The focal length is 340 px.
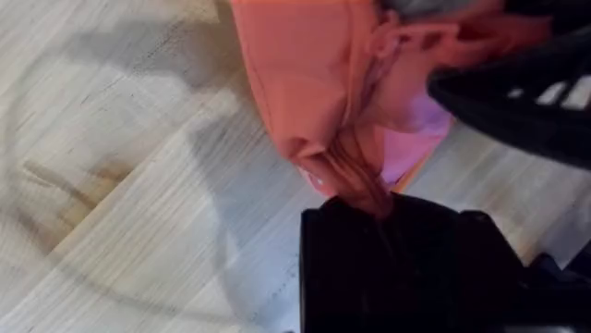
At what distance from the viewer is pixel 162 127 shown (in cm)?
21.5

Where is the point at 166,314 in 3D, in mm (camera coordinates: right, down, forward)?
(-90, 104, 241)

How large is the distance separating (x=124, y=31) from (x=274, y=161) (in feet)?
0.40

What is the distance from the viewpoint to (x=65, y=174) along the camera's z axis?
20.6 cm

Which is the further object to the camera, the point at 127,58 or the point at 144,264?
the point at 144,264

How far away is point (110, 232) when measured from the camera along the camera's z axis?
0.22 meters

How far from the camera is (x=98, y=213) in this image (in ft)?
0.71

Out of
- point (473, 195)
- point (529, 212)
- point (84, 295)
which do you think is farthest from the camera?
point (529, 212)

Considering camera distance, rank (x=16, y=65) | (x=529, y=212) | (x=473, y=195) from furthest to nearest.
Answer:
(x=529, y=212)
(x=473, y=195)
(x=16, y=65)

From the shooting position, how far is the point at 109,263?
0.22 metres

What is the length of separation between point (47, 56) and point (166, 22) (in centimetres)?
6.9

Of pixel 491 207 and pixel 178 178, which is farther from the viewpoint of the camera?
pixel 491 207

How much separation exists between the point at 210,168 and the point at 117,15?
106mm

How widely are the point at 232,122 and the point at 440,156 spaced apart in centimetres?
17.0

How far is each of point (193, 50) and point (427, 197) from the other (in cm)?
21.1

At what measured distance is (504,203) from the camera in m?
0.30

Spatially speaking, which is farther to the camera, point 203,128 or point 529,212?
point 529,212

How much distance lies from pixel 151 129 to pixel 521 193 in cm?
31.4

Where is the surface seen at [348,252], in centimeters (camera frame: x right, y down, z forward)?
(2.0, 3.0, 12.1)

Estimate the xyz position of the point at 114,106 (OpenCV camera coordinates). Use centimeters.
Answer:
(-10.9, -3.8, 20.5)

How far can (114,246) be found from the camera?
0.22 m

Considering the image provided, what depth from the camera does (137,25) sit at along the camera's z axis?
0.656ft

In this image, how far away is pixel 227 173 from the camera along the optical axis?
23.2 centimetres
